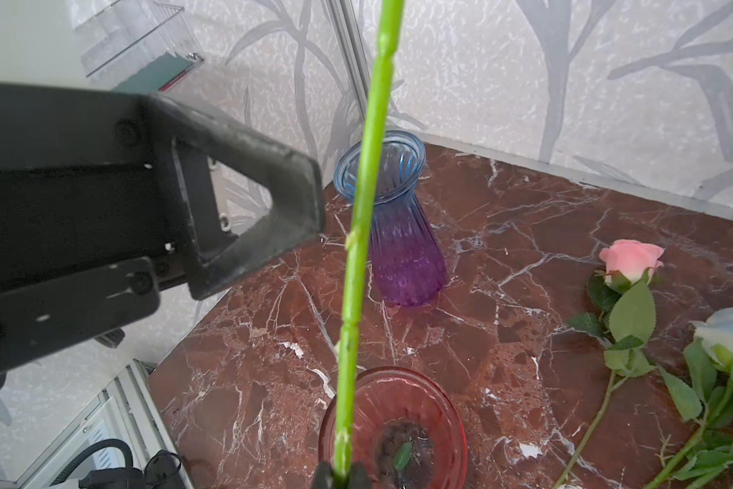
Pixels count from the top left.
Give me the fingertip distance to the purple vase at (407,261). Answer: About 0.353 m
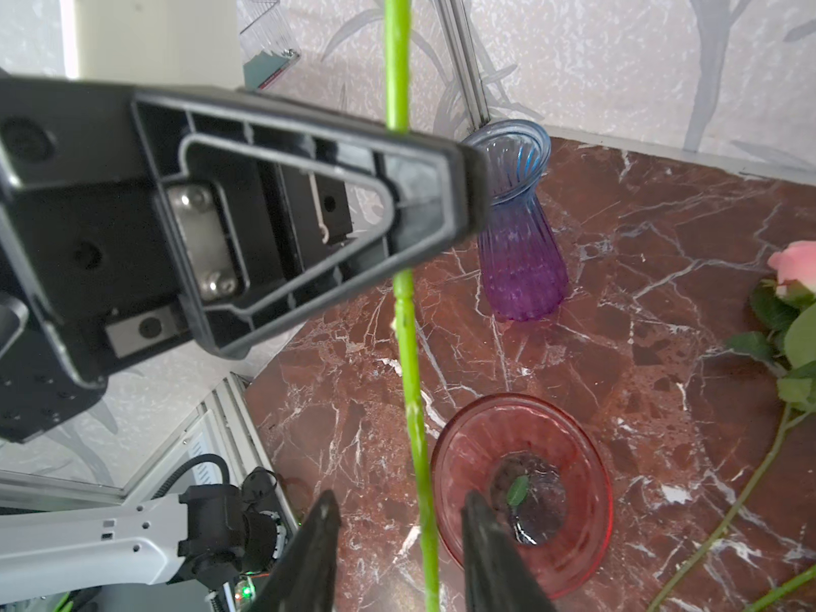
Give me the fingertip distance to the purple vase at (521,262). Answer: About 0.336 m
